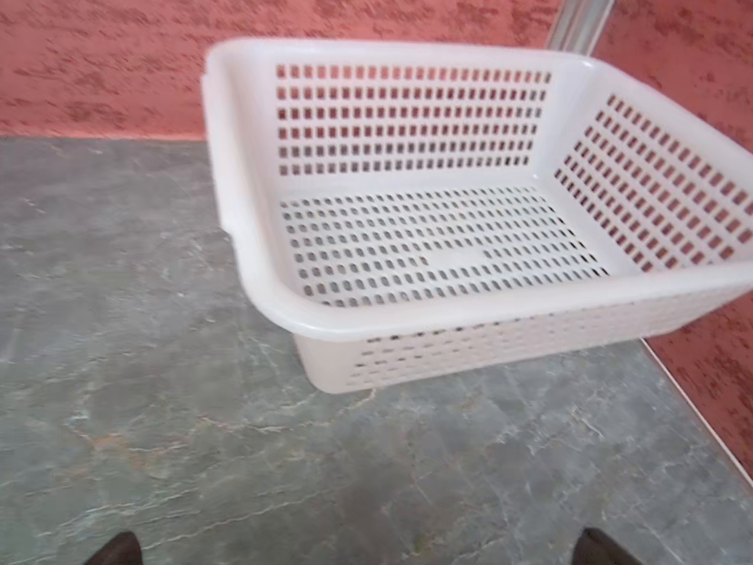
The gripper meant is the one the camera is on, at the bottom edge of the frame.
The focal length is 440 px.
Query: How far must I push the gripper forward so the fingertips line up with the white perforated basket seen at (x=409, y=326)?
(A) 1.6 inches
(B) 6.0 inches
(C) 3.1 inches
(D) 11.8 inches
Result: C
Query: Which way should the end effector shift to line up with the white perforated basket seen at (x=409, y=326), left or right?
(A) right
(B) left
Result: A
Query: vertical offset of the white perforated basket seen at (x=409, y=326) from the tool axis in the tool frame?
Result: Up 0.4 inches
